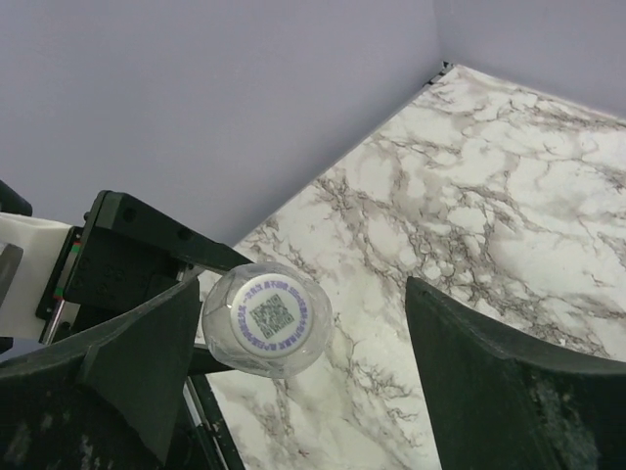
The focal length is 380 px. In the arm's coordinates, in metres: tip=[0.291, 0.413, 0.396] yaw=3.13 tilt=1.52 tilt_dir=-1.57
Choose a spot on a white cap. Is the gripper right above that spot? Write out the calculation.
White cap: pixel (270, 310)
Where the gripper would land: (432, 443)
Error right in the image ≈ -0.020 m
Error up in the image ≈ 0.000 m
Image right, in the arm's axes = (cos(yaw), sin(yaw)) = (cos(3.13), sin(3.13)) = (-1.000, 0.012)
Image up, in the arm's axes = (-sin(yaw), cos(yaw)) = (-0.012, -1.000)
Move = error right × image right + error up × image up = -0.020 × (-1.000, 0.012) + 0.000 × (-0.012, -1.000) = (0.020, 0.000) m
Goal = tip + move = (0.291, 0.413) + (0.020, 0.000) = (0.311, 0.413) m
Length of the move = √(0.020² + 0.000²) = 0.02000 m
Lined up (within 0.02 m)? 0.02000 ≥ 0.02, so no
